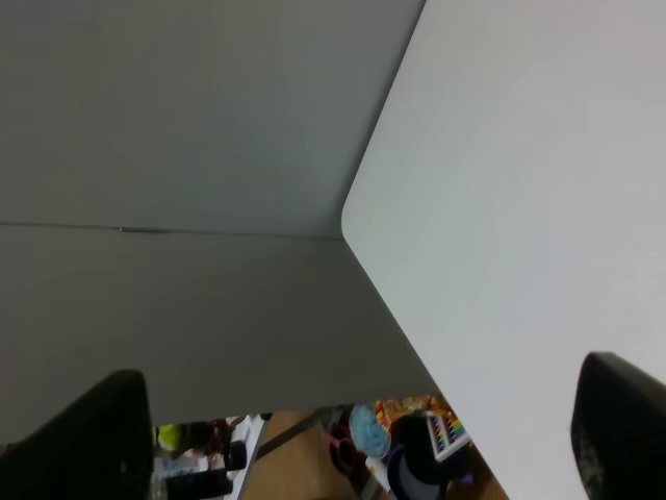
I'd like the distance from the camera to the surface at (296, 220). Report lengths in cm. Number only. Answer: 77.1
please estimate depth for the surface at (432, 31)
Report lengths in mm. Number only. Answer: 558
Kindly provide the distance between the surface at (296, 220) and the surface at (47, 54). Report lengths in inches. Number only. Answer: 13.5
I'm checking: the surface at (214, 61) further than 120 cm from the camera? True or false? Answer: False
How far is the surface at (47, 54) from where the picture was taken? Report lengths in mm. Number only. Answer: 506
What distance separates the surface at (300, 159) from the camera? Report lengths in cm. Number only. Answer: 69.1
